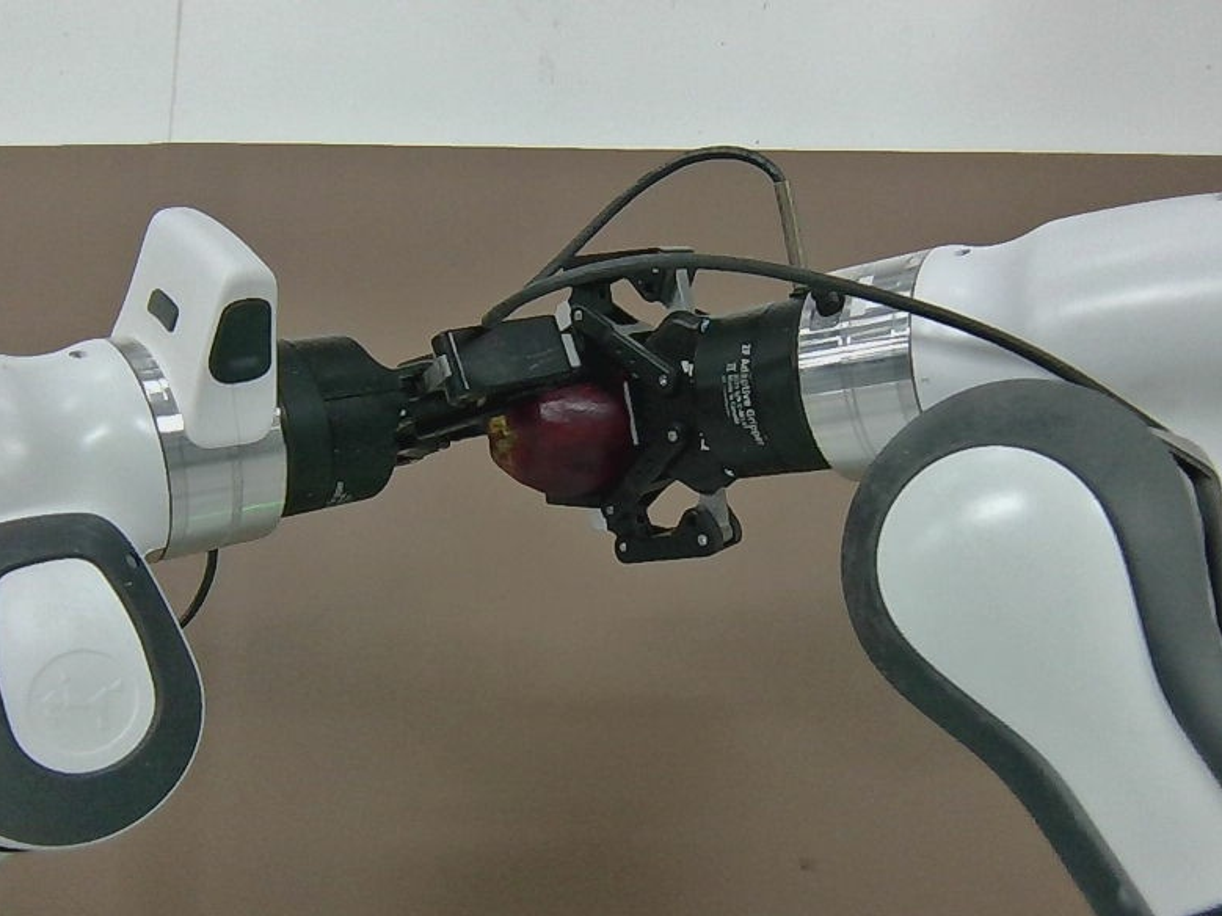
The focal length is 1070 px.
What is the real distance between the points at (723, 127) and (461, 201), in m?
0.237
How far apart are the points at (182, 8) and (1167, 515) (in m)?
0.976
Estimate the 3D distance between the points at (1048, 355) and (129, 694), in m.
0.334
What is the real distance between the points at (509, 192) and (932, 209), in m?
0.367
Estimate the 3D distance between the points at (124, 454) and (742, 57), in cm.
75.3
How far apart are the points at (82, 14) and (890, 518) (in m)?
0.970
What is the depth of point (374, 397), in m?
0.458
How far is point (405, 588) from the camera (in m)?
0.879
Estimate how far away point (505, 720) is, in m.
0.861
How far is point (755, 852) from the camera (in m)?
0.851
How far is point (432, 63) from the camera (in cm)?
94.2
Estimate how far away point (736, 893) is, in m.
0.849
